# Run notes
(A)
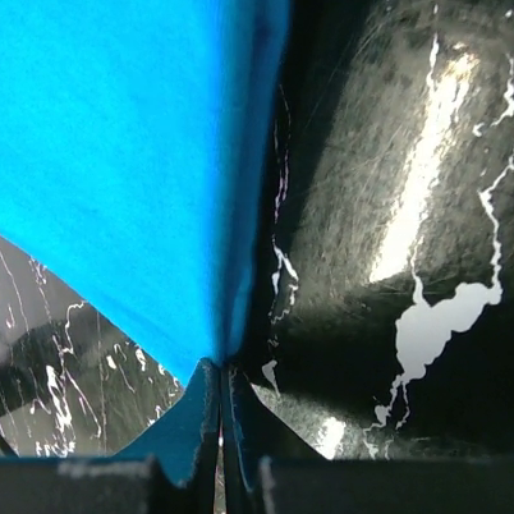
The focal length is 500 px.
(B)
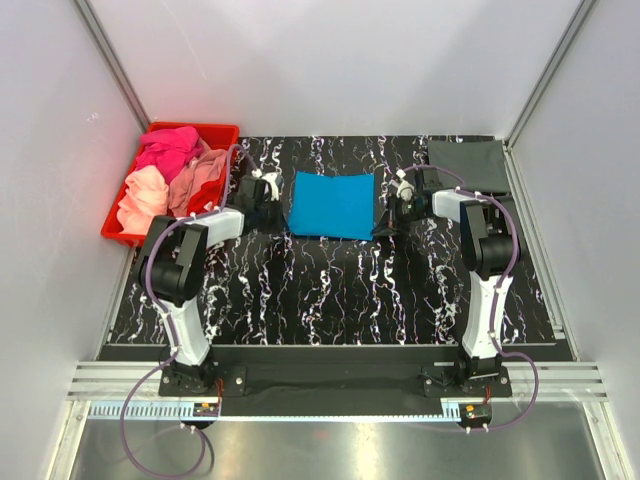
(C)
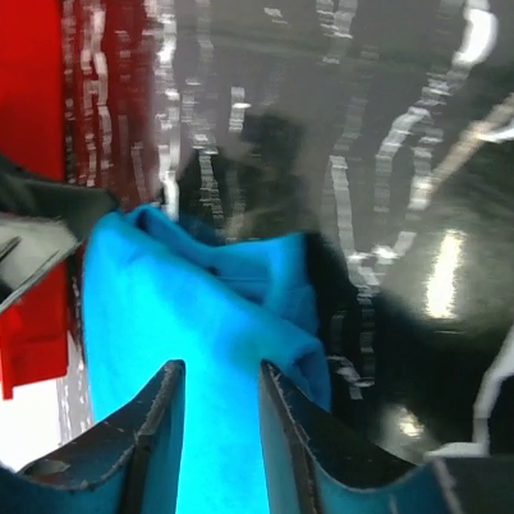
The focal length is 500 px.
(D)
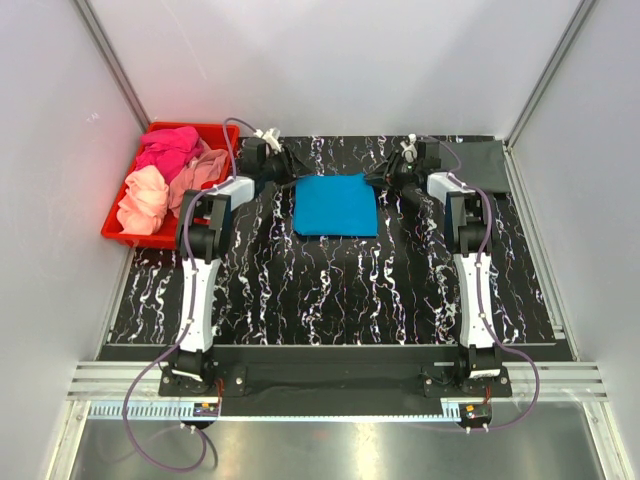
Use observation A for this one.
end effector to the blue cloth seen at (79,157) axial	5 centimeters.
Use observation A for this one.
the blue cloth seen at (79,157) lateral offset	4 centimeters left.
